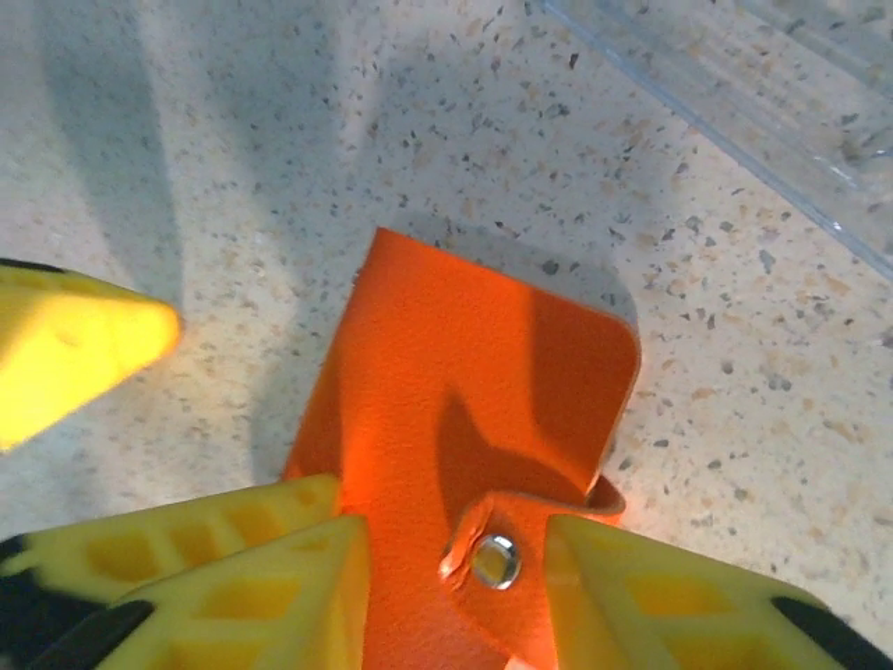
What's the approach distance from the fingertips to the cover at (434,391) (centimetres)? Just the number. 3.1
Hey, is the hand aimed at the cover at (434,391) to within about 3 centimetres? Yes.
